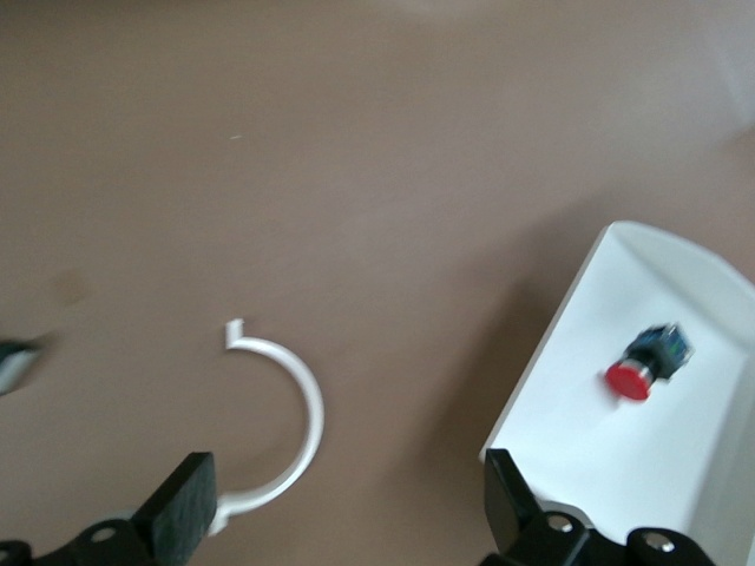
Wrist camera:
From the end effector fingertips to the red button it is 14.5in.
